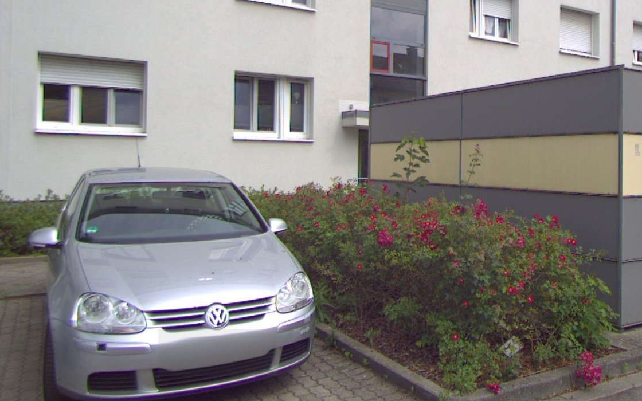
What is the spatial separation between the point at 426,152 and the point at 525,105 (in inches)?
70.6

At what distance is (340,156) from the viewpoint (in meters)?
12.8

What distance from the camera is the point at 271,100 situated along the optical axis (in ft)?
40.5

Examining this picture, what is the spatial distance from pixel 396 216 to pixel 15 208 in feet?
21.0

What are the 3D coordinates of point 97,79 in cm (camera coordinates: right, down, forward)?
(-408, -216, 1091)

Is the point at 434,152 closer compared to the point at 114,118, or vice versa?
the point at 434,152

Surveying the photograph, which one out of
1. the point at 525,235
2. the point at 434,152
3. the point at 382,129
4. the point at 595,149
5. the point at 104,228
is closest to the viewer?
the point at 525,235

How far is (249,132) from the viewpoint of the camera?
40.0 ft

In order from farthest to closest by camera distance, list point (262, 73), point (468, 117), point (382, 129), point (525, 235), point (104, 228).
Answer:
1. point (262, 73)
2. point (382, 129)
3. point (468, 117)
4. point (104, 228)
5. point (525, 235)

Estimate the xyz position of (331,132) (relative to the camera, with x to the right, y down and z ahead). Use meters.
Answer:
(0.25, -1.47, 12.66)

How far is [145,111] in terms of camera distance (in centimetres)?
1104

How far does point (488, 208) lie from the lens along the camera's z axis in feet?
18.2

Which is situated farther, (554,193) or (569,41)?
(569,41)

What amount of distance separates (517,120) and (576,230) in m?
1.29

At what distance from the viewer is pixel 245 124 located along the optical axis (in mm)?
12118

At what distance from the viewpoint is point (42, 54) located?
1049cm

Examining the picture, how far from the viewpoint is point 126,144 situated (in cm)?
1095

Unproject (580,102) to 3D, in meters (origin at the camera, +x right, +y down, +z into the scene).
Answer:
(2.41, -0.87, 4.94)

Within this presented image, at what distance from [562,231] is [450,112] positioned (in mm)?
2513

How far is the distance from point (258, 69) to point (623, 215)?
8688mm

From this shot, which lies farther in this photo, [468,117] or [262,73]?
[262,73]

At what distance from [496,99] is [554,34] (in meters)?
11.6

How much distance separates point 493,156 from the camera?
6082 millimetres
